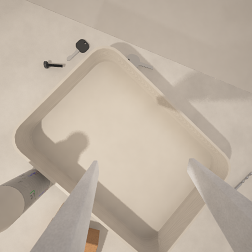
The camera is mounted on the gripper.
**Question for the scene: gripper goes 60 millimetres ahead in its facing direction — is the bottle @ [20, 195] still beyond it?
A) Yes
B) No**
B

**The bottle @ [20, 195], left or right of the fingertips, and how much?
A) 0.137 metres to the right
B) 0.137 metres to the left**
B

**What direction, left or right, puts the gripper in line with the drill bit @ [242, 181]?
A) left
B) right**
B

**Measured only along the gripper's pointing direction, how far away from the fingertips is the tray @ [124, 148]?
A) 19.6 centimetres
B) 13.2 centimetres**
B

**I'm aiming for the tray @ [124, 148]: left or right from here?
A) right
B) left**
B

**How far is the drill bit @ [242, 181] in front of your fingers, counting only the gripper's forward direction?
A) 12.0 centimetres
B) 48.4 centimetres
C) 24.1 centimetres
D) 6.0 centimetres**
A

